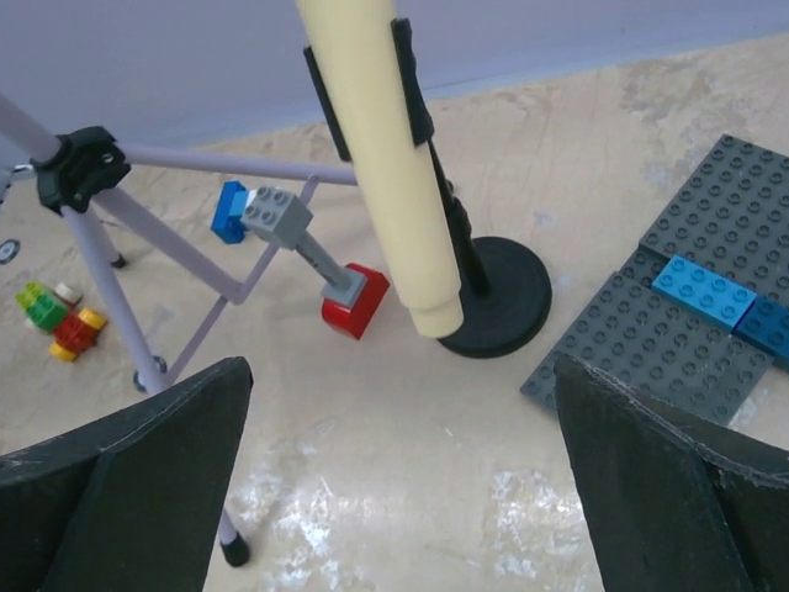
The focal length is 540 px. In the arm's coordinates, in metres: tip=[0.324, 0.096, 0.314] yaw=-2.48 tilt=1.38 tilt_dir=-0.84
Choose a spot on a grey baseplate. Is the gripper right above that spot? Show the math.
Grey baseplate: at (671, 354)
Where the gripper would land: (528, 545)
Error right in the image ≈ 0.123 m
Error up in the image ≈ 0.121 m
Image right, in the arm's axes = (cos(yaw), sin(yaw)) = (cos(-2.48), sin(-2.48)) = (-0.789, -0.614)
Image up, in the arm's axes = (-sin(yaw), cos(yaw)) = (0.614, -0.789)
Move = error right · image right + error up · image up = 0.123 · (-0.789, -0.614) + 0.121 · (0.614, -0.789) = (-0.023, -0.171) m
Target = tip + move = (0.324, 0.096) + (-0.023, -0.171) = (0.301, -0.075) m
Length of the move = √((-0.023)² + (-0.171)²) = 0.173 m
Lined up (within 0.02 m)? 0.173 ≥ 0.02, so no
